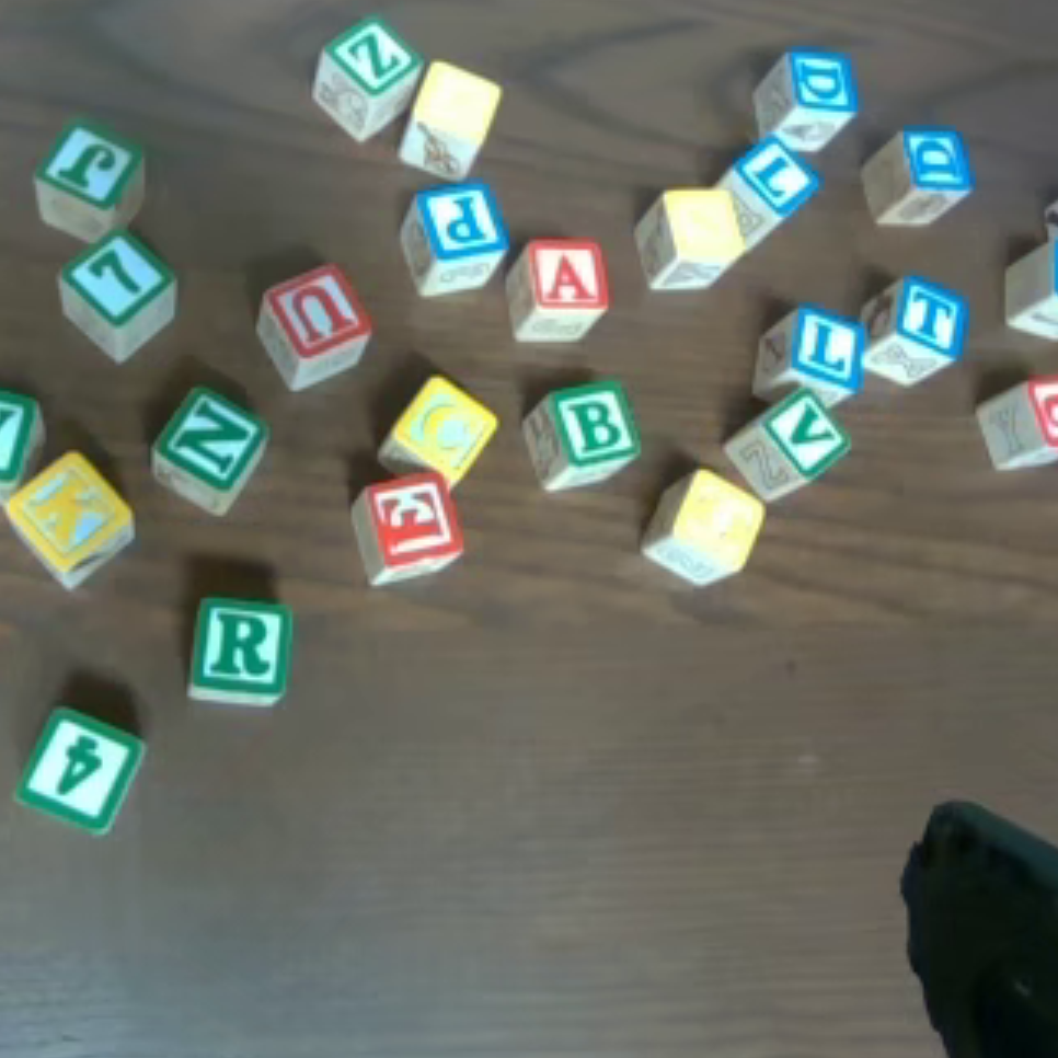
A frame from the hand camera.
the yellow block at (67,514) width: 31 mm
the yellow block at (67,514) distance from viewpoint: 345 mm
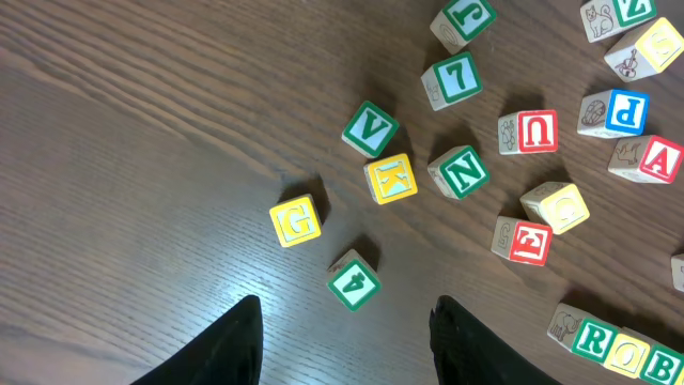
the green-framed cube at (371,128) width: 29 mm
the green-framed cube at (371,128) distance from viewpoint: 246 mm
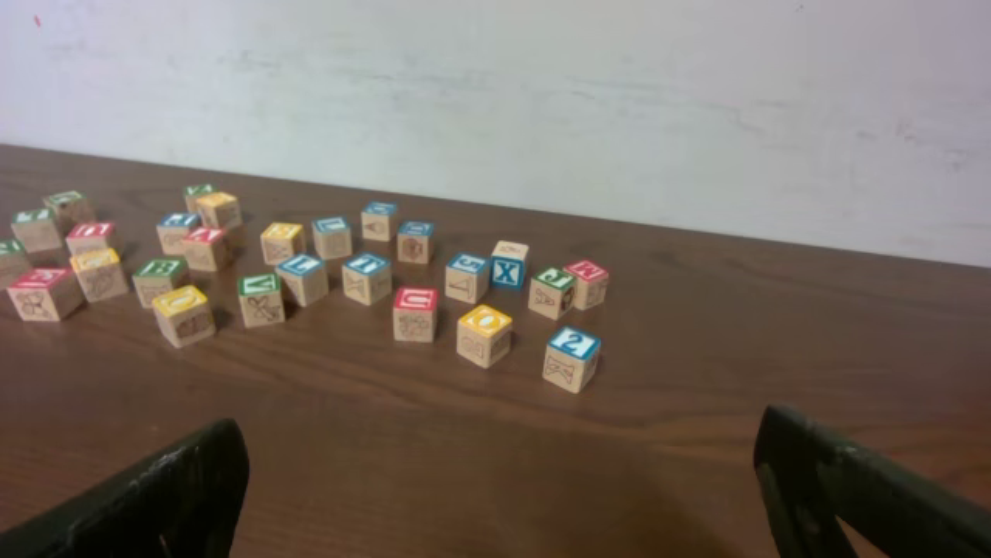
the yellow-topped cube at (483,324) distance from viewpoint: 363 mm
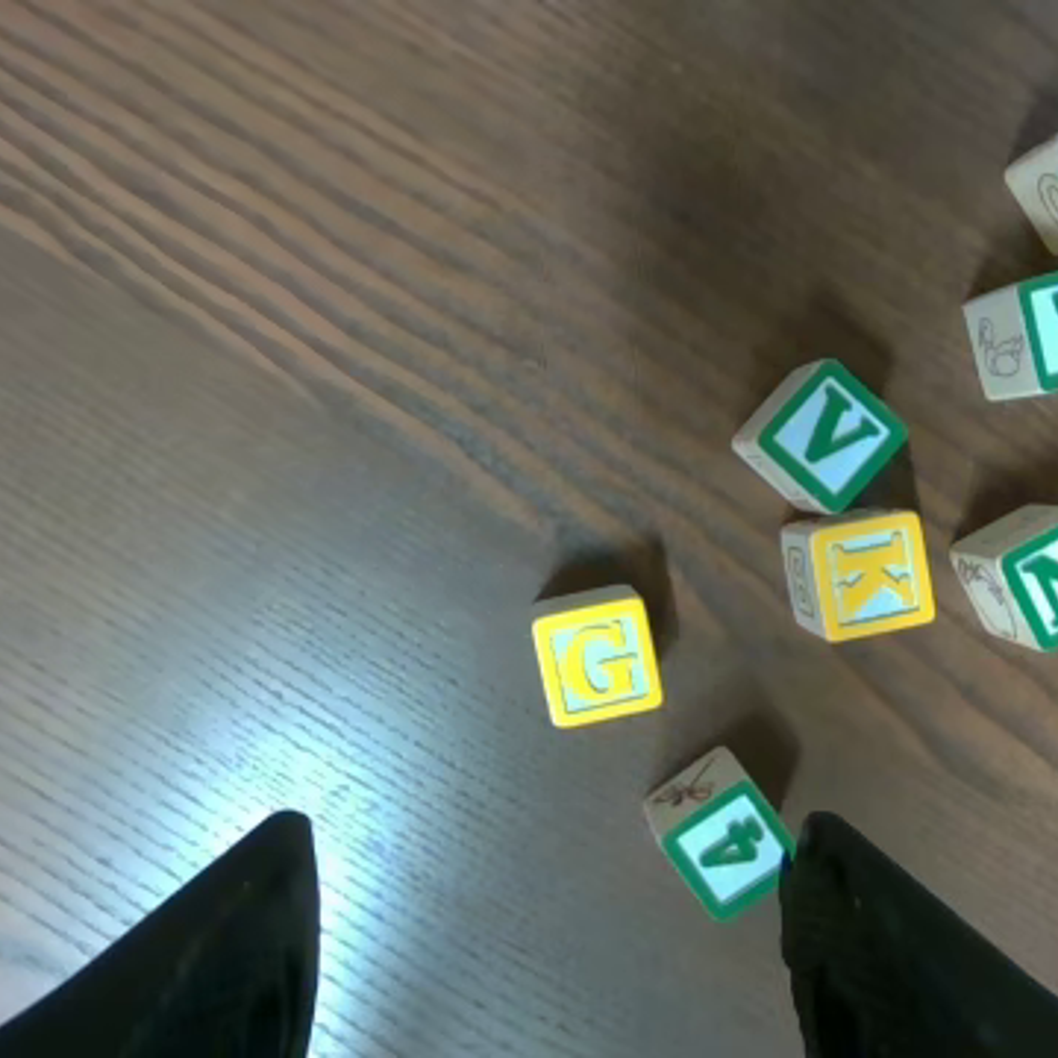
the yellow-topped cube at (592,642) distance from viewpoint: 251 mm
